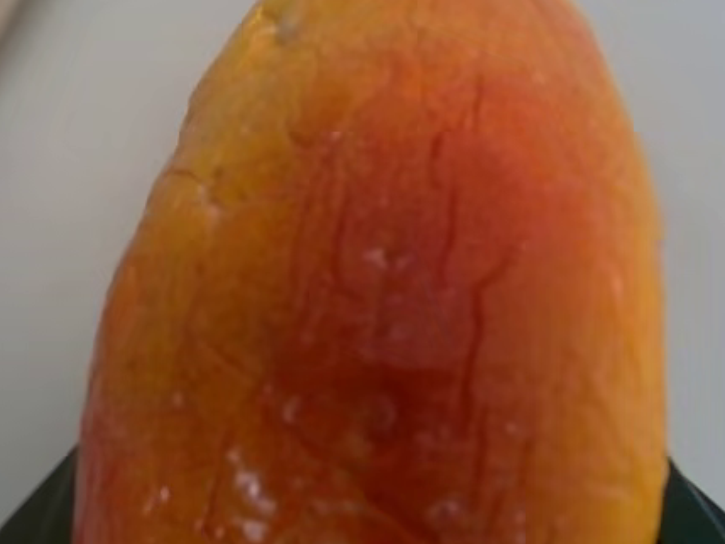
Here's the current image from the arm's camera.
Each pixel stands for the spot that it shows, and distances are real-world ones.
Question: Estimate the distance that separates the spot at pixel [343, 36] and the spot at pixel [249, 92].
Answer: 10 millimetres.

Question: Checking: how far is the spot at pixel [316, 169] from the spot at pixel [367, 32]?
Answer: 15 millimetres.

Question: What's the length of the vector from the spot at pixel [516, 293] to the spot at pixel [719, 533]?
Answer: 37 millimetres.

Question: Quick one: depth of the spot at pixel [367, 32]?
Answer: 62 millimetres.

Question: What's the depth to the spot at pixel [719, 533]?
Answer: 69 millimetres.

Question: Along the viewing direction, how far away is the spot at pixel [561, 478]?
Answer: 55 millimetres.

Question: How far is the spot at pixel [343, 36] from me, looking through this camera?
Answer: 62 millimetres.

